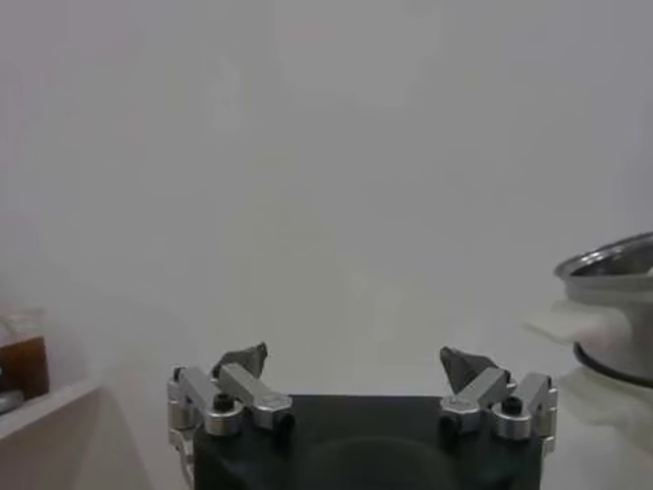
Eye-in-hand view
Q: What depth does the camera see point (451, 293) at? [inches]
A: 25.6 in from the camera.
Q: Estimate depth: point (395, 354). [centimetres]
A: Maybe 65.9 cm.
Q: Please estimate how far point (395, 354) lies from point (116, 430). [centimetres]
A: The distance is about 44.9 cm.
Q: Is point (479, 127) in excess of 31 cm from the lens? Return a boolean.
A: true
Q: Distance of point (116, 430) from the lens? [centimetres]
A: Roughly 68.3 cm from the viewpoint.
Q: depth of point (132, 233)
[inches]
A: Maybe 26.2 in.
